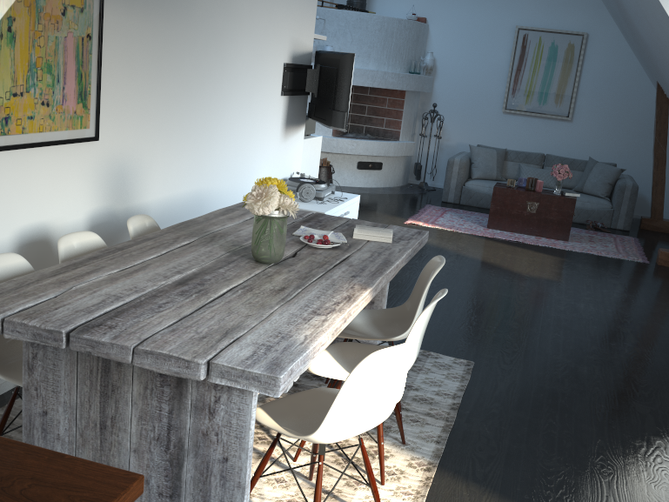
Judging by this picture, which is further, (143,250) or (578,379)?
(578,379)

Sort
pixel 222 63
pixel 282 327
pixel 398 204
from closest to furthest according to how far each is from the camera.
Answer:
pixel 282 327 → pixel 222 63 → pixel 398 204

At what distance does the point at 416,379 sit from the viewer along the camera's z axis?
426cm

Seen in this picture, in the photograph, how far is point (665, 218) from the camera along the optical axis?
35.4 ft

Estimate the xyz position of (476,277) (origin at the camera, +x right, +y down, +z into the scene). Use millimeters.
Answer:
(1217, 232, 6608)

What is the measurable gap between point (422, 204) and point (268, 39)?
4.47m

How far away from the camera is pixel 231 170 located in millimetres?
5674

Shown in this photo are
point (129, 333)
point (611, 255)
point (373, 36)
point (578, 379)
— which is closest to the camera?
point (129, 333)

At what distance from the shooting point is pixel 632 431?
154 inches

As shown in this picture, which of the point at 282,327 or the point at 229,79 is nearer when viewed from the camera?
the point at 282,327

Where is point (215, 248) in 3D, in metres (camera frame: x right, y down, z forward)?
(-0.53, -0.01, 3.46)

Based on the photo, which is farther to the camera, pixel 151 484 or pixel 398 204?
pixel 398 204

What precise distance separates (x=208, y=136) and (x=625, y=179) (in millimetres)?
6548

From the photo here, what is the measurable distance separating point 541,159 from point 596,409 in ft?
22.5

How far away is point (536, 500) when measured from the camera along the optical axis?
315 cm

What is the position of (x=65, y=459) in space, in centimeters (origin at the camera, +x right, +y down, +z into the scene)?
(-48, 37, 136)

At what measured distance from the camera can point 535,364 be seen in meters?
4.70

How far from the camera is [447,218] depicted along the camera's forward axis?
9160mm

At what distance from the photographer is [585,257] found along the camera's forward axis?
25.9 feet

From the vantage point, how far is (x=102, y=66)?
3.91 meters

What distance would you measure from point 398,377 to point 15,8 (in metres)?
2.18

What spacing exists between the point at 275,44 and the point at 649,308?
12.1ft

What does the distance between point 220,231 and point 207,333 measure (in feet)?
4.64
